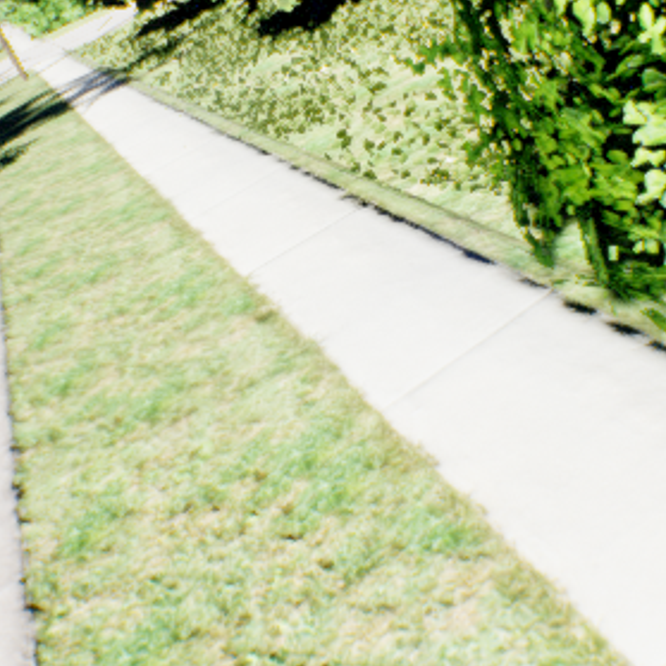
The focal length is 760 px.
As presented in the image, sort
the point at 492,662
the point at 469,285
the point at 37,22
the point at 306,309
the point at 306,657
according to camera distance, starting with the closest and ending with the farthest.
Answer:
the point at 492,662
the point at 306,657
the point at 469,285
the point at 306,309
the point at 37,22

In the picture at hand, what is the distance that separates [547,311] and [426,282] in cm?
91

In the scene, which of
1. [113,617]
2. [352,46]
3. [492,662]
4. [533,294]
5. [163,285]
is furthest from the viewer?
[352,46]

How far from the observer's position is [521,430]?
3.62 m

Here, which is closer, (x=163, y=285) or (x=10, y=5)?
(x=163, y=285)

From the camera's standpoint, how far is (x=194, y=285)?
615cm

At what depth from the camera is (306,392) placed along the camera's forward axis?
445 centimetres

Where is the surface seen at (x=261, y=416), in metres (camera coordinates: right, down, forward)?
(-0.41, 0.42, 4.44)

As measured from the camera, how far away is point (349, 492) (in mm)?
3732

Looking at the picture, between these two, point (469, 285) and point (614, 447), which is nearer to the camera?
point (614, 447)

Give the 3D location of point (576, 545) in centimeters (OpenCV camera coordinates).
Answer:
(90, 74, 309)

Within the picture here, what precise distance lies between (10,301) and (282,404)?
13.9 feet

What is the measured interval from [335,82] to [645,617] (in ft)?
26.3

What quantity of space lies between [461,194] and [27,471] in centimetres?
358

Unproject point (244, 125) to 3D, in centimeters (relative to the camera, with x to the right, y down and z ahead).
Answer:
(-117, -276, 963)

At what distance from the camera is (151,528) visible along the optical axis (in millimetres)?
4077

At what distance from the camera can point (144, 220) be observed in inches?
310

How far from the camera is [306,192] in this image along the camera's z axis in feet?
22.4

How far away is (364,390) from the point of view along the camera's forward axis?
4281 mm

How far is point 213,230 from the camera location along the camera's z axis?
22.8ft

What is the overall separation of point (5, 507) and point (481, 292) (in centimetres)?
307

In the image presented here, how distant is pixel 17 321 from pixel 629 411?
5.48 m

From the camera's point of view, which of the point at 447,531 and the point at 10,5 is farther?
the point at 10,5
